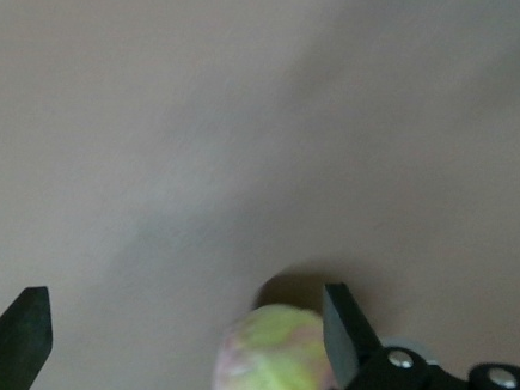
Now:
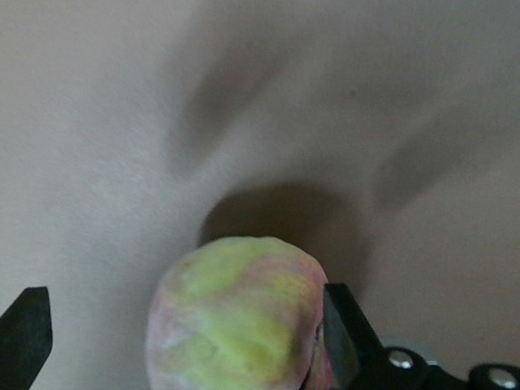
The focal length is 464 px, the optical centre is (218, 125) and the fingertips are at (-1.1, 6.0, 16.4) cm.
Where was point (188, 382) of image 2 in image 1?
out of view
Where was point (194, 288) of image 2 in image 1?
[256, 339]
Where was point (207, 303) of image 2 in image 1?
[265, 350]
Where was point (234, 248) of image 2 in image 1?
[285, 314]
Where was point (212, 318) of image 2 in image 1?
[267, 361]
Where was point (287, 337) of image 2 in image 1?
[315, 381]
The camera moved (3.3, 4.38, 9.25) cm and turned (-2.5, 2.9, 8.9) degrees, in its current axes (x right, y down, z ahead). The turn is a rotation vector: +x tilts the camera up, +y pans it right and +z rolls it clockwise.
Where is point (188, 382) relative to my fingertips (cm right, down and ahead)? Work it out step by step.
In image 1: out of view, so can't triangulate
Estimated depth ~ 14.6 cm
Right of the camera = (x - centre x) * depth / focal length = (188 - 218) * 14.6 / 464 = -0.9 cm
Down from the camera = (y - centre y) * depth / focal length = (382 - 125) * 14.6 / 464 = 8.1 cm
From the fingertips = (right, down, depth) - fingertips = (-0.9, 8.1, 14.6) - (-1.1, 6.0, 16.4) = (0.2, 2.1, -1.8) cm
Would closing now pinch that exact spot? no
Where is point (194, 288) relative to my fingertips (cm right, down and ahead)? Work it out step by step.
In image 1: (256, 339)
Lens distortion: small
With the camera's turn undone = (256, 339) rotated by (2.5, -2.9, -8.9) degrees = (262, 308)
Disparity in x = 262 - 194 = 68 px
Pixels from centre = 262 - 218 = 44 px
Depth = (focal length * move right - pixels from centre * move ahead) / disparity = (464 * 3.3 - 44 * 9.25) / 68 = (1531.2 - 407) / 68 = 1124.2 / 68 = 16.5 cm
Right of the camera = (x - centre x) * depth / focal length = (194 - 218) * 16.5 / 464 = -0.9 cm
Down from the camera = (y - centre y) * depth / focal length = (288 - 125) * 16.5 / 464 = 5.8 cm
From the fingertips = (right, down, depth) - fingertips = (-0.9, 5.8, 16.5) - (-1.1, 6.0, 16.4) = (0.2, -0.2, 0.1) cm
Would closing now pinch that exact spot? yes
